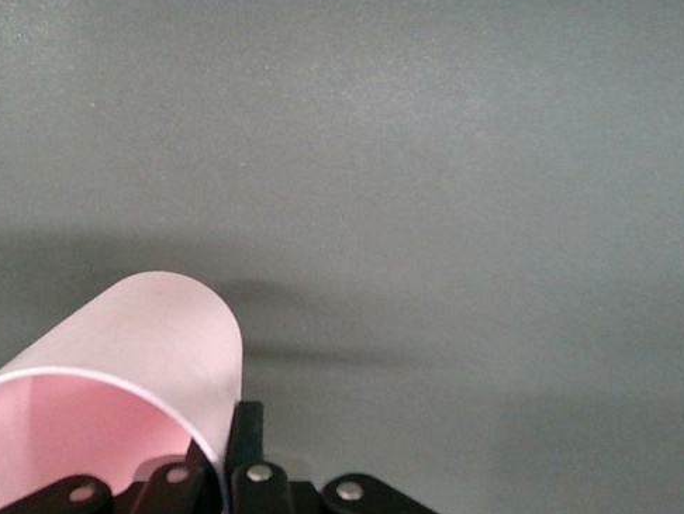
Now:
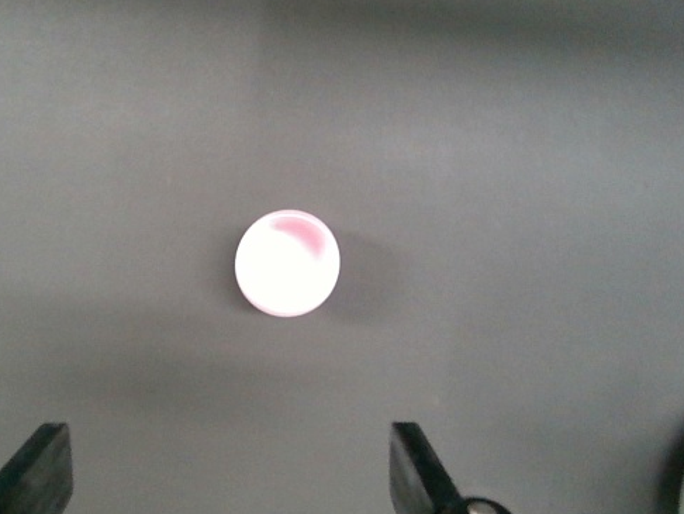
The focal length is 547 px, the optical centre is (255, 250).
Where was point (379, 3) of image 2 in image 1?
out of view
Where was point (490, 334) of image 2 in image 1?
[567, 447]
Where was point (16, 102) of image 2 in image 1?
out of view
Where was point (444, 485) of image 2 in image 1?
on the gripper
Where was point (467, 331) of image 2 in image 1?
[527, 444]
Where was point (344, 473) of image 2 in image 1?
out of view
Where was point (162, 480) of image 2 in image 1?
out of view
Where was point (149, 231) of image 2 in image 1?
out of view
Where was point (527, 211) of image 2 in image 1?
[642, 219]
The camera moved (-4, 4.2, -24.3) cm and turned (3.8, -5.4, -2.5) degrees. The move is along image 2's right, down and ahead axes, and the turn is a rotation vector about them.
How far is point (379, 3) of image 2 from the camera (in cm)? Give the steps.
In image 1: out of view, so can't triangulate
Depth ≈ 45.5 cm
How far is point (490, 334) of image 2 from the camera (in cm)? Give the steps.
In image 1: (567, 447)
Lens distortion: small
With the camera's turn undone = (567, 447) rotated by (-3.8, 5.4, 2.5) degrees = (639, 519)
Parallax in y = 519 - 334 = 185 px
Pixels from centre = 519 - 250 = 269 px
Depth = (focal length · move down - pixels from centre · move ahead) / parallax = (547 · 4.2 - 269 · (-24.3)) / 185 = (2297.4 - (-6536.7)) / 185 = 8834.1 / 185 = 47.8 cm
